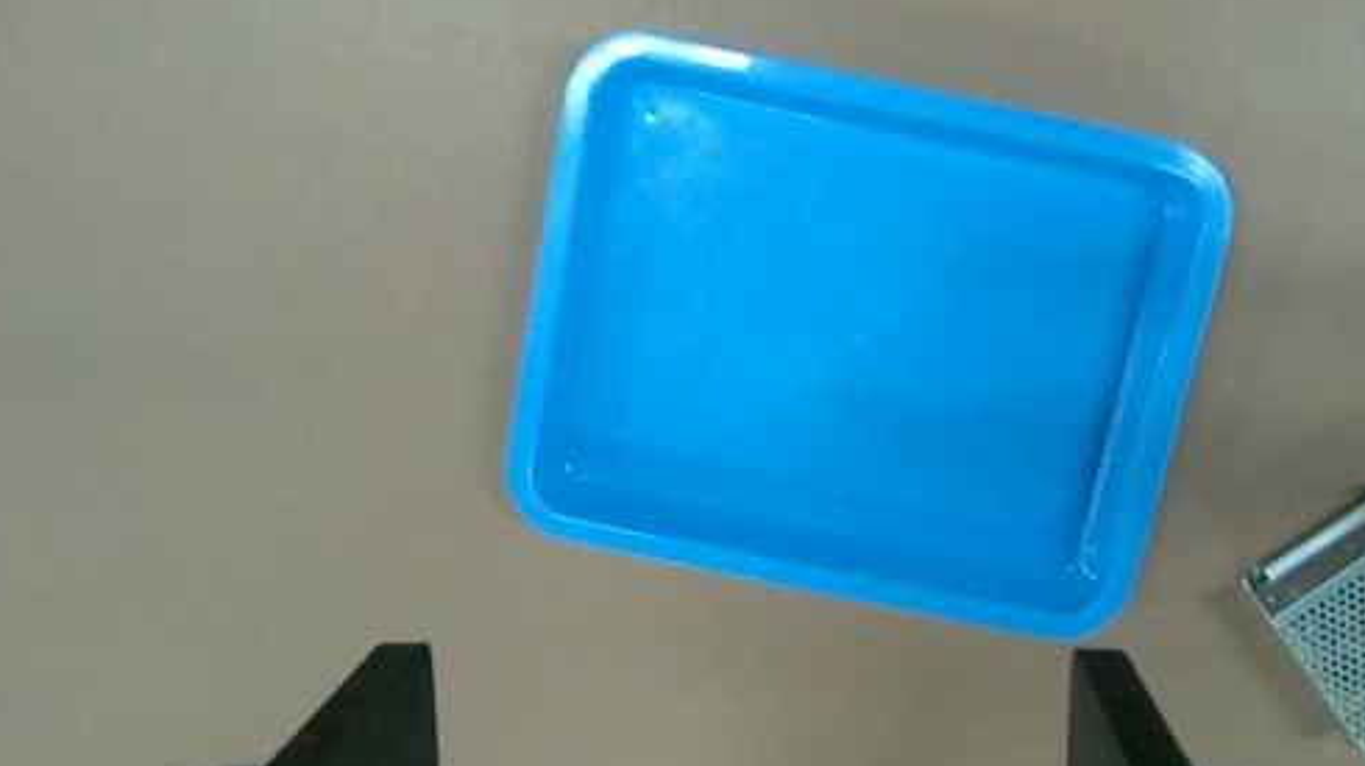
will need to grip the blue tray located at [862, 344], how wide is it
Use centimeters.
It's about 33.3 cm across.

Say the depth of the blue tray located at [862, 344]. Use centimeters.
About 57.6 cm.

